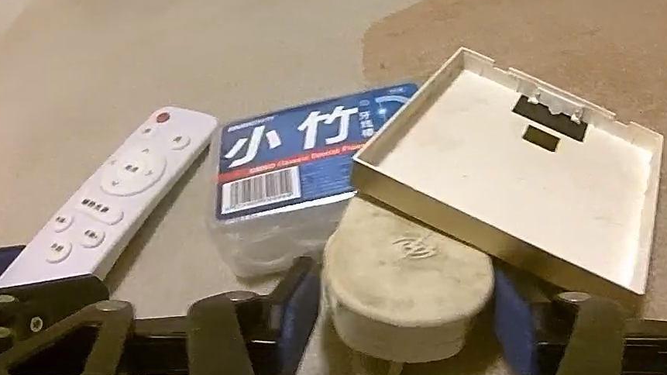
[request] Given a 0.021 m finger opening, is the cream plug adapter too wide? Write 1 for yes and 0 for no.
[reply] 1
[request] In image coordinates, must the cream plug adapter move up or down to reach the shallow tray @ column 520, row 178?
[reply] up
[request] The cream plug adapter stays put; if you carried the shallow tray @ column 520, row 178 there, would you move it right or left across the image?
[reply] left
